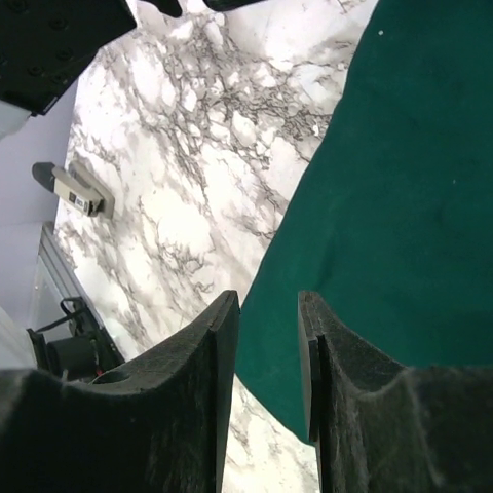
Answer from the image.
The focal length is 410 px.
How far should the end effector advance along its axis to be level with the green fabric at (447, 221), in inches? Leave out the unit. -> 1.9
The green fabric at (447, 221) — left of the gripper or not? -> No
